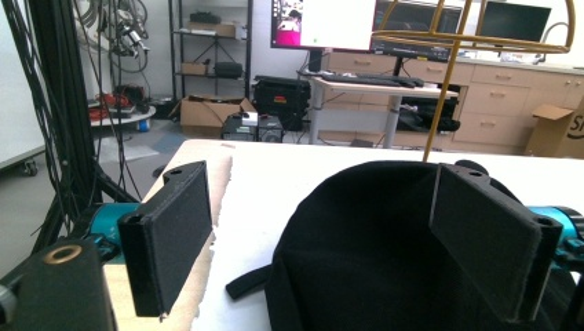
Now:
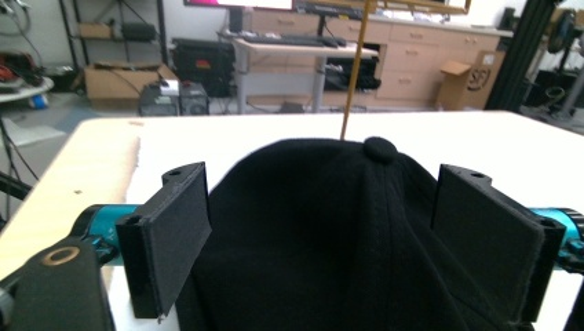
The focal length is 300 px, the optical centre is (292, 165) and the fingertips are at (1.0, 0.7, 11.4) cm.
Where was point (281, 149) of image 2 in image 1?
[371, 168]
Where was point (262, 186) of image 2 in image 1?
[348, 202]
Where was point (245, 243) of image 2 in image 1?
[332, 250]
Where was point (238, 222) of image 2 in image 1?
[326, 232]
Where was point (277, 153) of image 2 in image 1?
[367, 172]
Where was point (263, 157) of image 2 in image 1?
[353, 175]
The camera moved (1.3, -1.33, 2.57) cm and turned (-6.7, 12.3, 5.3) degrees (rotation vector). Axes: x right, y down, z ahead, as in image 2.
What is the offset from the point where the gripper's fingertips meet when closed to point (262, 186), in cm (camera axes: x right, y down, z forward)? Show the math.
Match in image 1: (348, 202)
Lens distortion: small
Corrected for the turn = (348, 202) rotated by (6.7, -12.3, -5.3) degrees = (284, 164)
Shift in x = 284 - 262 = 22 px
Pixels from centre = 284 - 292 = -8 px
Depth = (focal length · move right - pixels from centre · move ahead) / shift = (300 · 1.3 - (-8) · 2.57) / 22 = (390 - (-20.56)) / 22 = 410.56 / 22 = 18.7 cm
Right of the camera = (x - centre x) · depth / focal length = (262 - 292) · 18.7 / 300 = -1.9 cm
Down from the camera = (y - centre y) · depth / focal length = (186 - 165) · 18.7 / 300 = 1.3 cm
From the fingertips = (right, down, depth) - fingertips = (-1.9, 1.3, 18.7) - (1.0, 0.7, 11.4) = (-2.9, 0.6, 7.3) cm
Between the fingers? no
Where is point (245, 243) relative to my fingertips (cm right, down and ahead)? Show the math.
Match in image 1: (332, 250)
Lens distortion: small
Corrected for the turn = (332, 250) rotated by (6.7, -12.3, -5.3) degrees = (273, 212)
Shift in y = 212 - 243 = -31 px
Pixels from centre = 212 - 165 = 47 px
Depth = (focal length · move down - pixels from centre · move ahead) / shift = (300 · (-1.33) - 47 · 2.57) / (-31) = (-399 - 120.79) / (-31) = -519.79 / (-31) = 16.8 cm
Right of the camera = (x - centre x) · depth / focal length = (245 - 292) · 16.8 / 300 = -2.6 cm
Down from the camera = (y - centre y) · depth / focal length = (243 - 165) · 16.8 / 300 = 4.4 cm
From the fingertips = (right, down, depth) - fingertips = (-2.6, 4.4, 16.8) - (1.0, 0.7, 11.4) = (-3.6, 3.7, 5.4) cm
Between the fingers? no
